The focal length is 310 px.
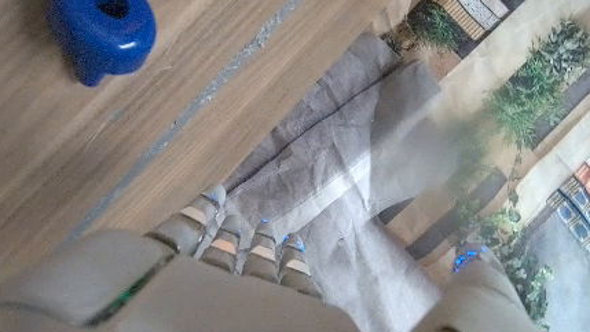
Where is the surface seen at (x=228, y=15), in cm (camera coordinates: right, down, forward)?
(-4.4, -9.1, 21.5)

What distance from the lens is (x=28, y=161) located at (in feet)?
0.51

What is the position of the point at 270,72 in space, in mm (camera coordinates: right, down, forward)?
(-27, -90, 338)

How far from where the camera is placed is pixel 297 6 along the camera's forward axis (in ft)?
0.94

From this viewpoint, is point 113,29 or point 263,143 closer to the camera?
point 113,29

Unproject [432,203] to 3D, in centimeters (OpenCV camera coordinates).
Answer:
(22.8, 5.9, 51.3)

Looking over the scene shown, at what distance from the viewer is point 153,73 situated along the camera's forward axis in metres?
0.19

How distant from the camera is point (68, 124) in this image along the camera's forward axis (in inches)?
6.39

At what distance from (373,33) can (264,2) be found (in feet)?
1.21

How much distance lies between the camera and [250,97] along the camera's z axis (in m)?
0.34

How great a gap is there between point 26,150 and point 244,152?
1.050ft

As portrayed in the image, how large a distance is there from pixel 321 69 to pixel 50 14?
0.41 m

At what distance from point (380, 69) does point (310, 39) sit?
0.748ft

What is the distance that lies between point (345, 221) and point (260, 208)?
142mm

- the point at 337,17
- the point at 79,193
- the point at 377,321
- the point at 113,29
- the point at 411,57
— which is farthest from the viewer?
the point at 411,57

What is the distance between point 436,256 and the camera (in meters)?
0.51

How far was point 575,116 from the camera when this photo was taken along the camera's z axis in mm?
549

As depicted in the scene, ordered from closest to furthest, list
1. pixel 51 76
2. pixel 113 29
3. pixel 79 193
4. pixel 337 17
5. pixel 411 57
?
pixel 113 29 < pixel 51 76 < pixel 79 193 < pixel 337 17 < pixel 411 57

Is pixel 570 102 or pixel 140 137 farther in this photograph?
pixel 570 102

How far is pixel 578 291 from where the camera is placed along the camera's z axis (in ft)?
1.62

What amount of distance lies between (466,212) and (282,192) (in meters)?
0.30

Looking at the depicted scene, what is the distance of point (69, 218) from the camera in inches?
8.54

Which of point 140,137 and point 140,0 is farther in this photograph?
point 140,137
